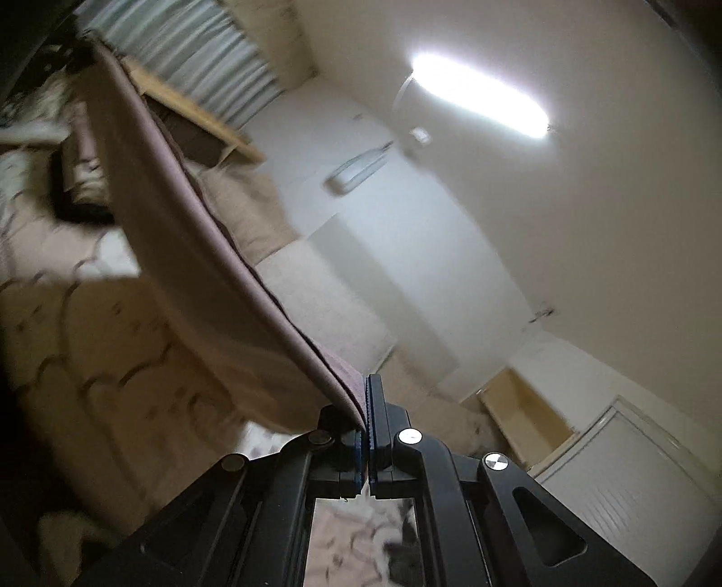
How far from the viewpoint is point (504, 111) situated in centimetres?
53.0

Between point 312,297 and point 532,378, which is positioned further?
point 532,378

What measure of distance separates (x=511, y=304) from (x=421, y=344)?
0.610 m

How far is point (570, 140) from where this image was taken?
42.0 centimetres

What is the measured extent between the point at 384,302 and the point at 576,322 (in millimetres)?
1029

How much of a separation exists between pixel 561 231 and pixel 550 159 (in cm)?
29.3

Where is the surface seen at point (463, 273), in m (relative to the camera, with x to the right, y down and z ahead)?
(0.556, -0.205, 1.501)

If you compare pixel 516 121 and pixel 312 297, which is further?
pixel 312 297

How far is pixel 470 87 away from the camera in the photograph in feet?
1.804

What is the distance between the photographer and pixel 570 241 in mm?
722

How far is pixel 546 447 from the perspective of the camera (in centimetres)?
119.5

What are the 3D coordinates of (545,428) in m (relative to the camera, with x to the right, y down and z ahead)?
(1.042, 0.682, 1.260)

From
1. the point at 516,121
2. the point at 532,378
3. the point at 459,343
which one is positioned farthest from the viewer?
the point at 459,343

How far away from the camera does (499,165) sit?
2.577 ft

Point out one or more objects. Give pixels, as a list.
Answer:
- cloth (180,235)

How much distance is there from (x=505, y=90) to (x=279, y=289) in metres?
0.996

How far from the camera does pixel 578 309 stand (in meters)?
0.949

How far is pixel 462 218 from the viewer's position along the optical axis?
1.430m
